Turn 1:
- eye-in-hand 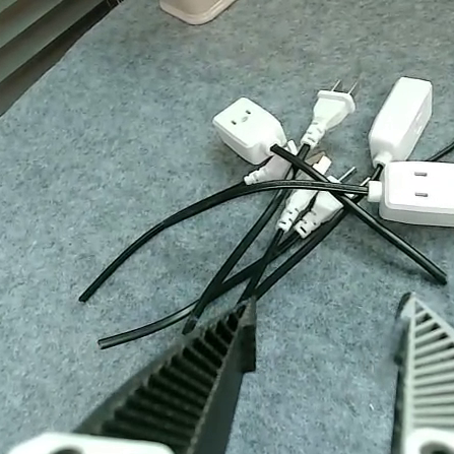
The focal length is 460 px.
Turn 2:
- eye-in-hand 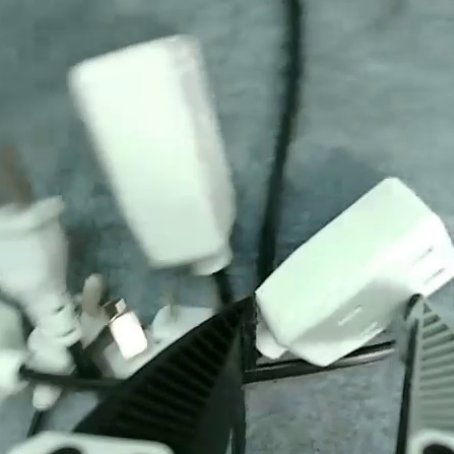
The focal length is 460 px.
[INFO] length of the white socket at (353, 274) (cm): 5.6
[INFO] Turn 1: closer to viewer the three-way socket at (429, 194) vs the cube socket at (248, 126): three-way socket
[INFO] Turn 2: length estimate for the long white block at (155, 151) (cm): 4.8
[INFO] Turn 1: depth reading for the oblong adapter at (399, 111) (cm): 28.4
